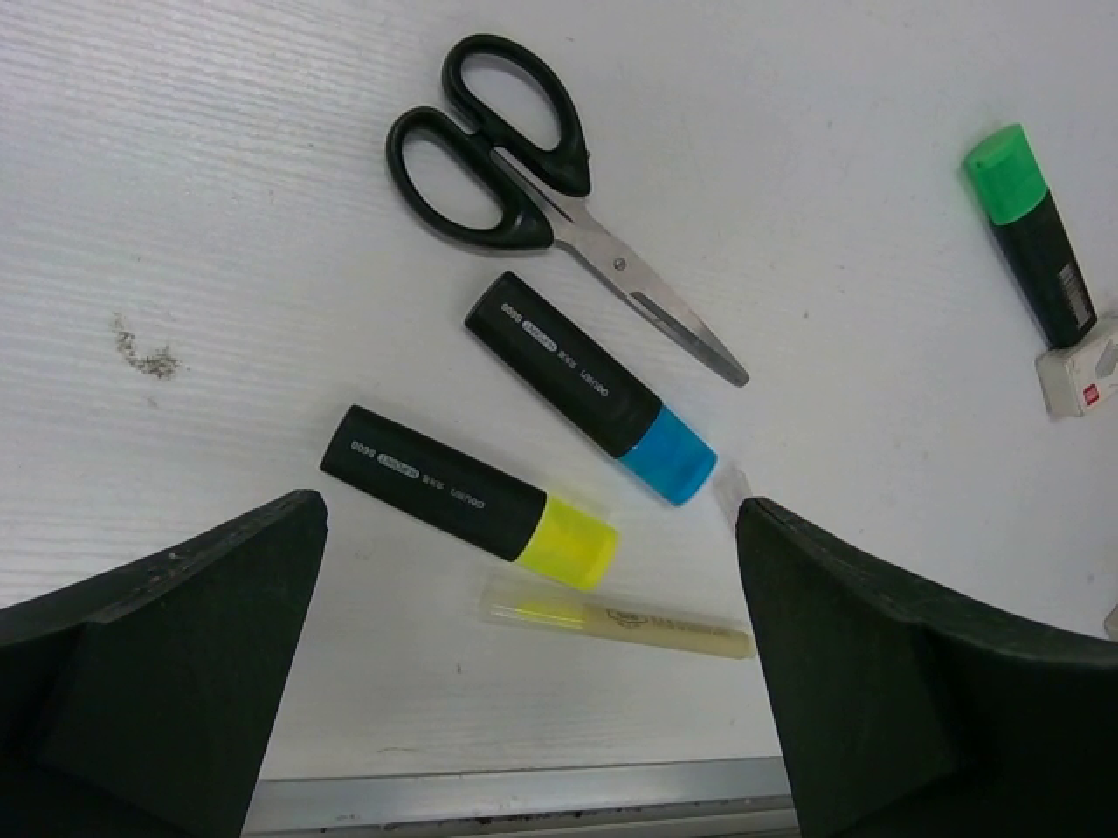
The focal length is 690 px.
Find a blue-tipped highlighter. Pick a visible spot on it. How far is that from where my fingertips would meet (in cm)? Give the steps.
Where the fingertips would meet: pixel (526, 507), depth ≈ 14.9 cm
Blue-tipped highlighter: pixel (591, 388), depth ≈ 23.5 cm
Forward = object depth − fingertip depth = 23.5 − 14.9 = 8.6 cm
Right of the fingertips ≈ 1.9 cm
Down from the fingertips ≈ -3.1 cm
Total distance = √(forward² + right² + down²) = √(8.6² + 1.9² + (-3.1)²) = 9.3 cm
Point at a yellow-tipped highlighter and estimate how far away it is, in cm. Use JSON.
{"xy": [469, 498], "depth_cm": 22.6}
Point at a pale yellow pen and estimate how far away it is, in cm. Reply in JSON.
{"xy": [615, 618], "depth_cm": 26.0}
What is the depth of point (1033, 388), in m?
0.322
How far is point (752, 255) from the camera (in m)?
0.263
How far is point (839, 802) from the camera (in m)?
0.097
